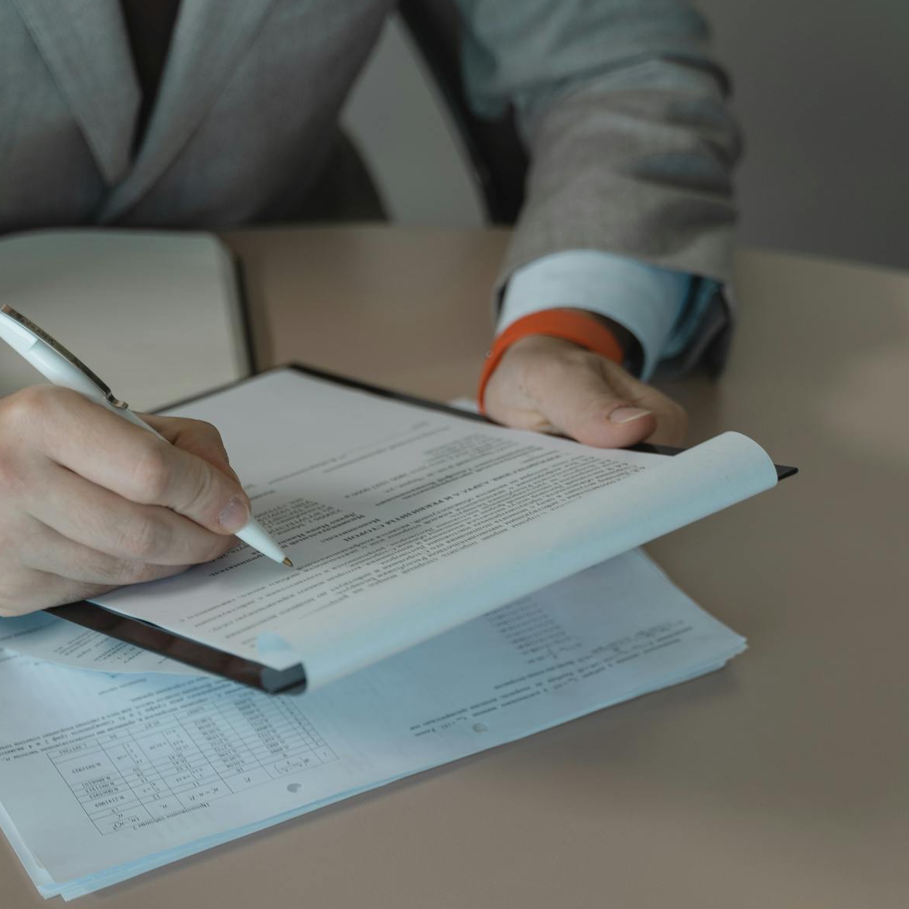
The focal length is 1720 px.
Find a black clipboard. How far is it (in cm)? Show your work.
Pixel: (244, 666)
Edges: (113, 637), (779, 464)
Apparent span = sqrt((779 - 113)^2 + (637 - 464)^2) = 688 px
Real span ≈ 19.2 cm
Depth = focal length * real span / apparent span = 1720 * 19.2 / 688 = 48.0 cm
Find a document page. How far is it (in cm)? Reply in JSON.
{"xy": [269, 749], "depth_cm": 51.2}
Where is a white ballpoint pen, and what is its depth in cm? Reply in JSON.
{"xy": [88, 388], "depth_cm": 51.8}
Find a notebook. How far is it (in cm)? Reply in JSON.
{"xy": [30, 274], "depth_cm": 79.1}
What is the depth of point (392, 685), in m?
0.536
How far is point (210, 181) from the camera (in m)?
0.888
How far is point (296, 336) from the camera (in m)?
0.762
